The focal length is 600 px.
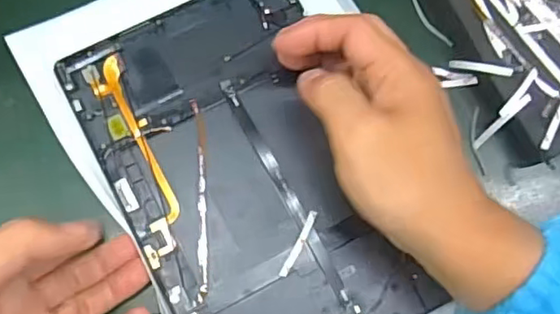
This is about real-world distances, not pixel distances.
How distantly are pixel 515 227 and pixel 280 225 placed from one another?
130 mm

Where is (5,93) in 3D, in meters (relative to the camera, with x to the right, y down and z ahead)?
(-0.172, -0.039, 0.374)

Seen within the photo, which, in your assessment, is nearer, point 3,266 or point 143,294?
point 3,266

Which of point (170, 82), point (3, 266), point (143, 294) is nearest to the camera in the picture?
point (3, 266)

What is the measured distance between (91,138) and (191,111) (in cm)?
6.2

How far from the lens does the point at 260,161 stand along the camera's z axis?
35.9cm

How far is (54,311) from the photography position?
0.309m

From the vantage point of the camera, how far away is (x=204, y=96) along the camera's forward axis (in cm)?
36.7

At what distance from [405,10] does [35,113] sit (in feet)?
0.791

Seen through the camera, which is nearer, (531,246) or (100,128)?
(531,246)

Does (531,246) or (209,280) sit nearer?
(531,246)

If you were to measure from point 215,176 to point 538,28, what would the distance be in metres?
0.219

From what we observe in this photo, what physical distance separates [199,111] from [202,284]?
0.341 ft

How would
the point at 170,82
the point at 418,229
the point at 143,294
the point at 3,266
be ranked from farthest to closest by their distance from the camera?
1. the point at 170,82
2. the point at 143,294
3. the point at 418,229
4. the point at 3,266

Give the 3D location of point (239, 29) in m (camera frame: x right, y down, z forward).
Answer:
(-0.026, -0.080, 0.380)

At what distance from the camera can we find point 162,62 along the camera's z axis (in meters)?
0.374

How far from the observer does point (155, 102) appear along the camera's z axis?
367 millimetres

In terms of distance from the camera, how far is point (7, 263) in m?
0.238

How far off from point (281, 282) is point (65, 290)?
12.0 centimetres

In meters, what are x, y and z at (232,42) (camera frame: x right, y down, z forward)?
(-0.030, -0.072, 0.378)

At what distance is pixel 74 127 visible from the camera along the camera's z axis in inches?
14.13

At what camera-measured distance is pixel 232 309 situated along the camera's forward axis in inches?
13.34

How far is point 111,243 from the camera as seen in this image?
13.30 inches
